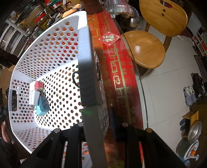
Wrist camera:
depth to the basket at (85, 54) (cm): 5.1
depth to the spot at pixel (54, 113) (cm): 18.6
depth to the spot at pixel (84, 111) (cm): 4.6
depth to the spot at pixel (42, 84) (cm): 21.2
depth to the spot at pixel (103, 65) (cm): 19.1
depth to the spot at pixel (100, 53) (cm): 20.1
